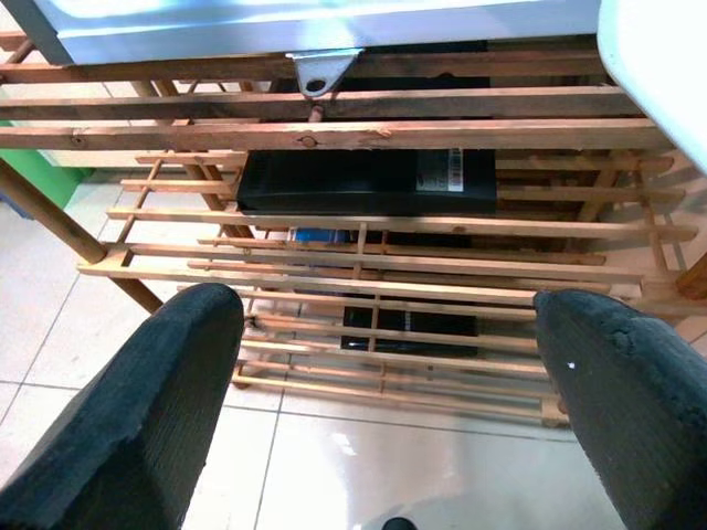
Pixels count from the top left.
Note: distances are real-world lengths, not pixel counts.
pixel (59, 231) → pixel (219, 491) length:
554 mm.
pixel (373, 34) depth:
273 mm.
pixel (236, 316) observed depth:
97 mm.
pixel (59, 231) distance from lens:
465 mm.
